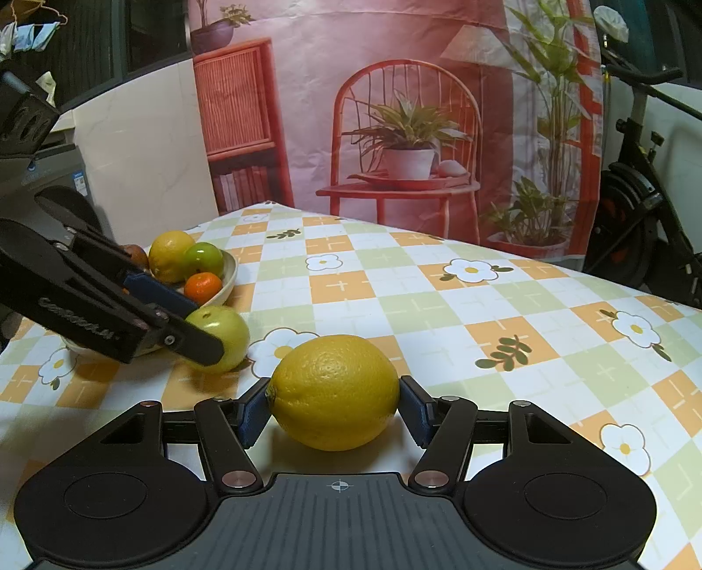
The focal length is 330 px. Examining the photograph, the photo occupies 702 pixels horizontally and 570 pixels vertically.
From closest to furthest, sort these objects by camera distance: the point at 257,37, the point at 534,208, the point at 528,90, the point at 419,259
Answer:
the point at 419,259 < the point at 257,37 < the point at 528,90 < the point at 534,208

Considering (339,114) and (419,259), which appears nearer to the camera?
(419,259)

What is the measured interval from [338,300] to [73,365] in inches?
10.17

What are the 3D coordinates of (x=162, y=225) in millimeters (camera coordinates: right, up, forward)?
(-677, 317, 1121)

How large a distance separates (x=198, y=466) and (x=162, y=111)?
1.225m

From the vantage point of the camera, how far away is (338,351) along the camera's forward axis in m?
0.125

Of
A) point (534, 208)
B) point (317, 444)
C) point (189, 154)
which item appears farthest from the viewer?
point (189, 154)

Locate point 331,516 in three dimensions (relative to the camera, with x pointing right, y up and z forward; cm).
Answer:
(-0.1, -3.6, 4.8)

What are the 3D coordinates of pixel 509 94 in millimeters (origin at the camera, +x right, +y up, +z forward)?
(488, 597, 681)

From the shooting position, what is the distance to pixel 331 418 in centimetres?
11.2

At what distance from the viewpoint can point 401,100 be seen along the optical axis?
70.3 centimetres

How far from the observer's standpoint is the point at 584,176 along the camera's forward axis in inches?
31.13

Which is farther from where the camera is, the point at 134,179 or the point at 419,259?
the point at 134,179

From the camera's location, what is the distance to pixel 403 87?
0.683 metres

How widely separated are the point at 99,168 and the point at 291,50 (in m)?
0.902

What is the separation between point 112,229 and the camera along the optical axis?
3.595 feet

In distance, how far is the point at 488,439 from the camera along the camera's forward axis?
0.287 feet

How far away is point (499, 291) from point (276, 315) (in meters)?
0.199

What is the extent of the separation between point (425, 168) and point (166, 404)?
32.77 inches

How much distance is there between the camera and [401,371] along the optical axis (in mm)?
202

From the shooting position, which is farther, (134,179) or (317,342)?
(134,179)

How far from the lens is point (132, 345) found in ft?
0.383

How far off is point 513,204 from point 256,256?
83.4 cm
